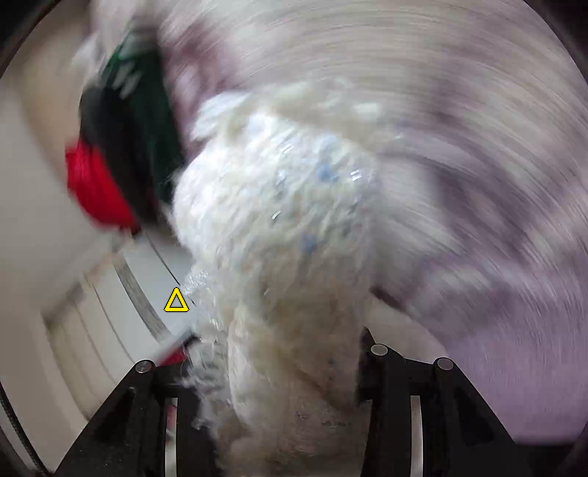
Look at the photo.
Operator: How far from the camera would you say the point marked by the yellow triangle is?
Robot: The point marked by the yellow triangle sits about 1.5 m away.
